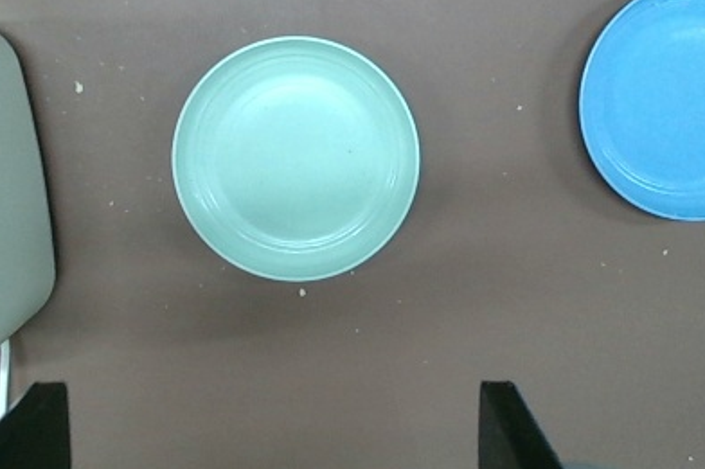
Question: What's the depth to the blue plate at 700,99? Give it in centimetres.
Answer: 57.4

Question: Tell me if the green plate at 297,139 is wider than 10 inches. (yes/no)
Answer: No

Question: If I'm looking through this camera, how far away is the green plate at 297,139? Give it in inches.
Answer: 22.7

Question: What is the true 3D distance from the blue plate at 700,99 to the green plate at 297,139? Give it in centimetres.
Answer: 33.5

